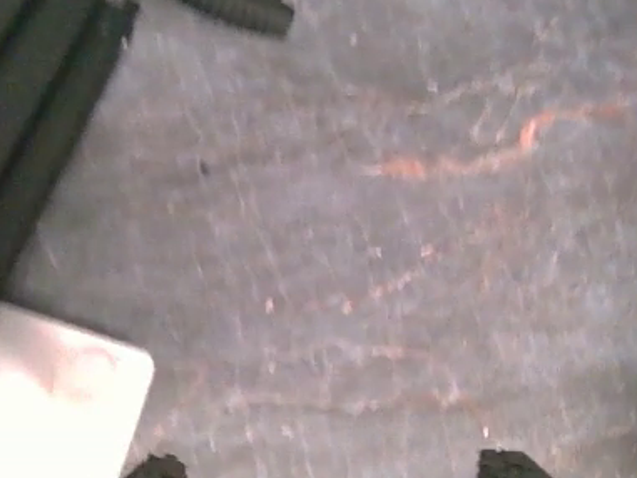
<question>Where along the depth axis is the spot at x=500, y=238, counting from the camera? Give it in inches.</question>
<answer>12.0 inches</answer>
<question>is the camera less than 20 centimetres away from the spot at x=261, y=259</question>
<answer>no</answer>
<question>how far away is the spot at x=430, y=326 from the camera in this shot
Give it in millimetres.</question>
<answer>275 millimetres</answer>
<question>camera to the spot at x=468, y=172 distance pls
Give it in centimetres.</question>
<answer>31.1 centimetres</answer>
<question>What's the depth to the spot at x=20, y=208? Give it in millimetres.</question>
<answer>211 millimetres</answer>
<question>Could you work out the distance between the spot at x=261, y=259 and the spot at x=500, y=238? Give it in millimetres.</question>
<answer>118 millimetres</answer>
